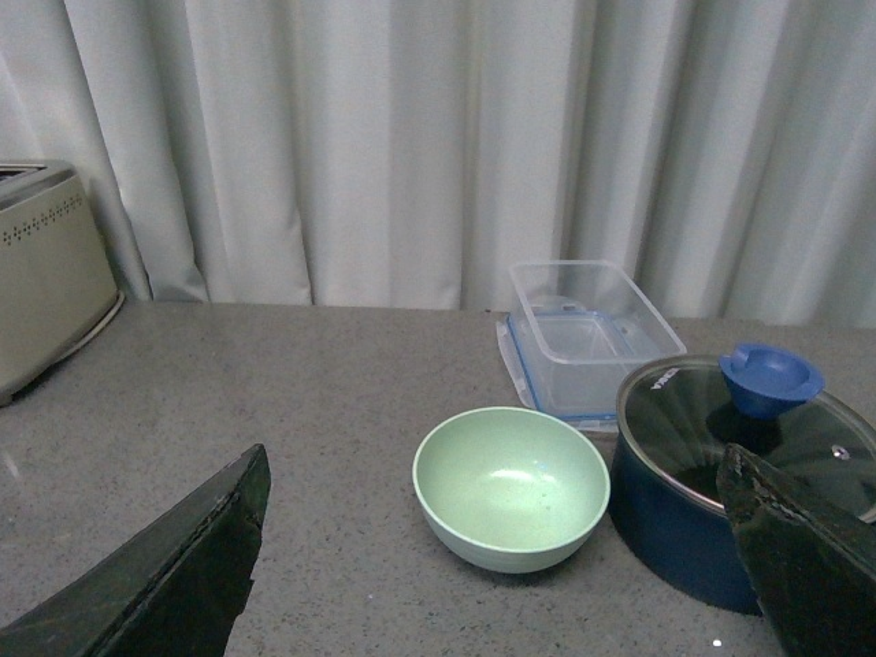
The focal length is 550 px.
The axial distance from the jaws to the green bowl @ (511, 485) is 24 centimeters.
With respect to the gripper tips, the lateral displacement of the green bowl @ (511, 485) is 5 centimeters to the right.
